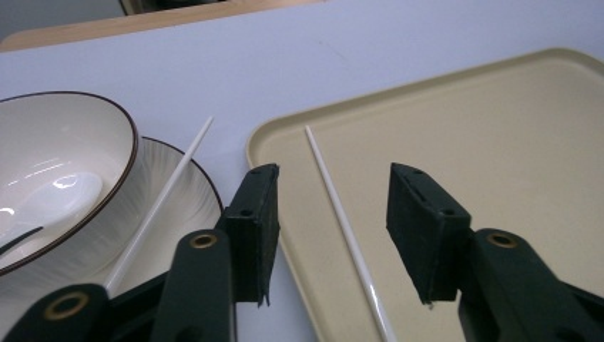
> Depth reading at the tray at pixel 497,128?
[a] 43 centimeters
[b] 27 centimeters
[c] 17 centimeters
b
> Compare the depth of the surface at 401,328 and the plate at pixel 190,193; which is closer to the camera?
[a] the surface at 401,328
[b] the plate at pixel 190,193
a
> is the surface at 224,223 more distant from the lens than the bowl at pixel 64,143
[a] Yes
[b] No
b
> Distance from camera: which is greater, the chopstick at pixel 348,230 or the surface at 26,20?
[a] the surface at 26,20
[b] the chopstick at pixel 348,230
a
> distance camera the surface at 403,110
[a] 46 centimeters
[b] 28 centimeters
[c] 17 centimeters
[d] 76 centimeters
b
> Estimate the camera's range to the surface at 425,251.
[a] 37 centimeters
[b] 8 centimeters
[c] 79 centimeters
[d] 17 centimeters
b
